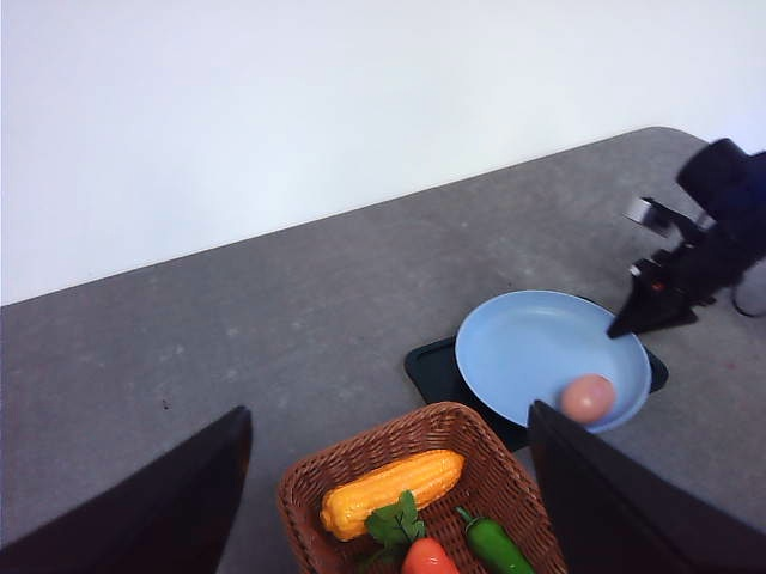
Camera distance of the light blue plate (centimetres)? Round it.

About 66 cm

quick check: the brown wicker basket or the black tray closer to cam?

The brown wicker basket

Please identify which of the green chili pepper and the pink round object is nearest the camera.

The green chili pepper

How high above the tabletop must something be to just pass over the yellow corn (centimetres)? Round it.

About 7 cm

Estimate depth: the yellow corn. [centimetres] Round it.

About 48 cm

